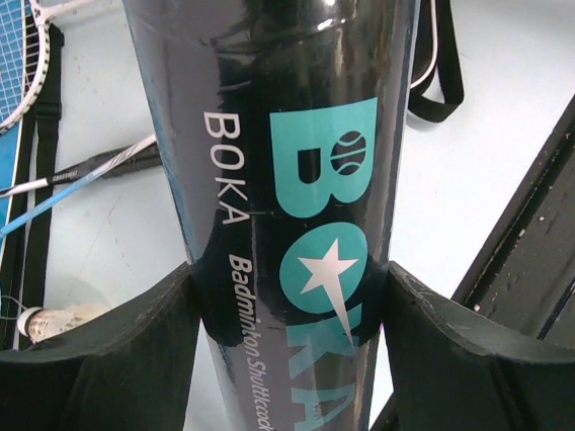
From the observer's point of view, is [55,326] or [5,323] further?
[5,323]

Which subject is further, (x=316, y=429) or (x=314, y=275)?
(x=316, y=429)

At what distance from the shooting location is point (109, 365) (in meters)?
0.069

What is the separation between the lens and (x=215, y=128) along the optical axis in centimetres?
8.4

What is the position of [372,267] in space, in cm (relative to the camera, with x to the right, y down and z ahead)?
(2.4, 1.5, 11.2)

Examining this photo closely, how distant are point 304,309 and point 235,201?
37mm

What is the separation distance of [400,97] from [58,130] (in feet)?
1.296

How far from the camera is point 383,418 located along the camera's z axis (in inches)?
13.47

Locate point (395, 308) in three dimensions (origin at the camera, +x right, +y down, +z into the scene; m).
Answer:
(0.033, 0.028, 0.120)

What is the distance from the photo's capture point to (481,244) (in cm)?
34.3

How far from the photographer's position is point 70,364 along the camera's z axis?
0.058 m

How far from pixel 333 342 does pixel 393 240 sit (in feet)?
0.808

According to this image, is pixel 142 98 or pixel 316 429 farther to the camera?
pixel 142 98

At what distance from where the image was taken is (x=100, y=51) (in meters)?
0.394

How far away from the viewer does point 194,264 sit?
117mm

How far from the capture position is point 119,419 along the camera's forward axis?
0.239 feet

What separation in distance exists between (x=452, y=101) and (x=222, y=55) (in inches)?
12.48
